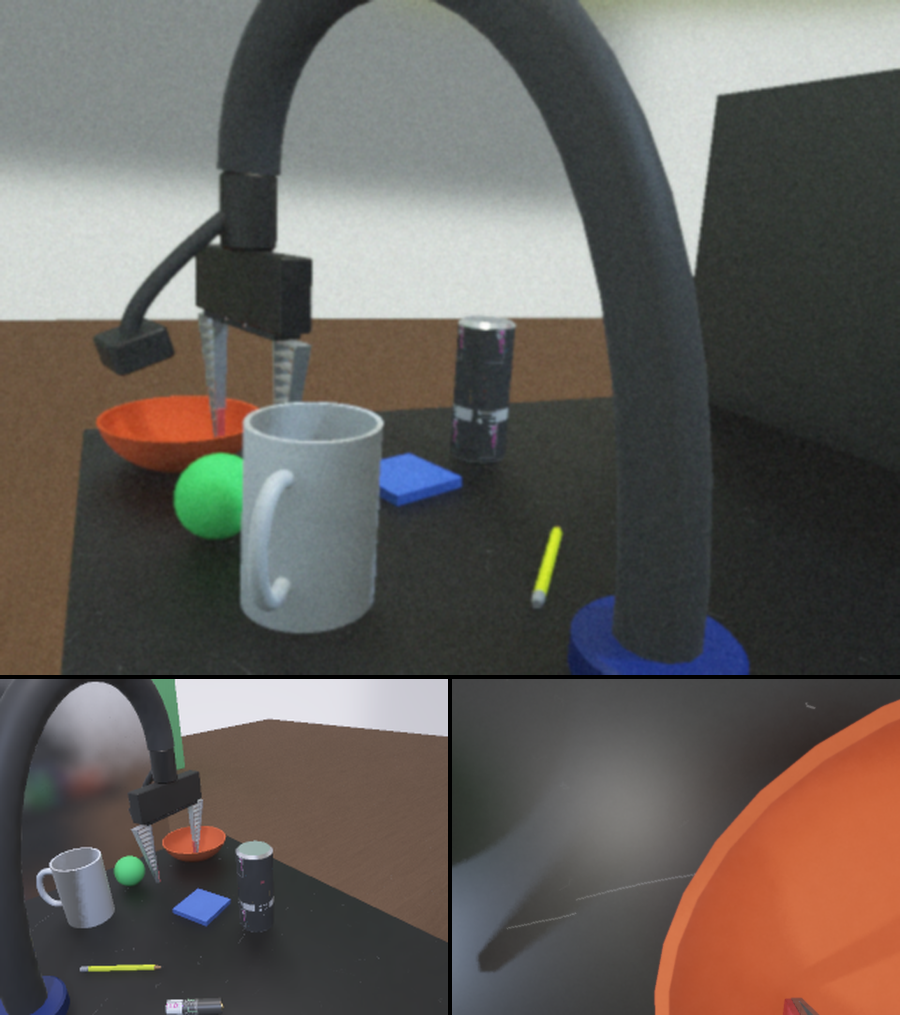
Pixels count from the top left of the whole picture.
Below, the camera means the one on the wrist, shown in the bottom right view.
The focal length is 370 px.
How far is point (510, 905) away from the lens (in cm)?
11.3

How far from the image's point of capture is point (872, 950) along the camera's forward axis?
0.120m

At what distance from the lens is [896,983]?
0.409 feet

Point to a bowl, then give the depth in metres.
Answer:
[821, 912], 0.116 metres

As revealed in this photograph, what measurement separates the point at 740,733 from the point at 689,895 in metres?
0.052

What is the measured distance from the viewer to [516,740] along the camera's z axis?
10.0 cm

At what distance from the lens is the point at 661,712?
0.329ft

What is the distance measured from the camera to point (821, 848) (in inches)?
4.31

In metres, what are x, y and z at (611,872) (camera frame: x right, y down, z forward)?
(-0.020, 0.008, 0.112)

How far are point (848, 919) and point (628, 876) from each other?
6.8 centimetres

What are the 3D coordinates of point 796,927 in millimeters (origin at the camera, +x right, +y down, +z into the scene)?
(37, 25, 117)

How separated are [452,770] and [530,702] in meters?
0.030

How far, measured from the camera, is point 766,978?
12.1 centimetres

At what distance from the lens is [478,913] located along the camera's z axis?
0.113 m

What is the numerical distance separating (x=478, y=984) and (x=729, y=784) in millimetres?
105
